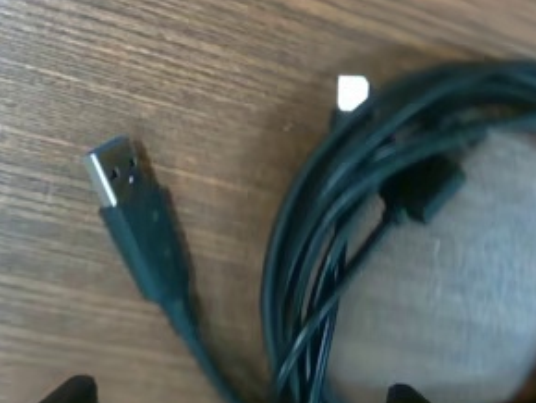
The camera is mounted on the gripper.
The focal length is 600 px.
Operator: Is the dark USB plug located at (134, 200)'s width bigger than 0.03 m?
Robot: No
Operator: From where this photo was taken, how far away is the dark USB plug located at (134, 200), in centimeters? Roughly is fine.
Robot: 14 cm
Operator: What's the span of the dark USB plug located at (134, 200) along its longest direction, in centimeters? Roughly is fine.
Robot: 4 cm
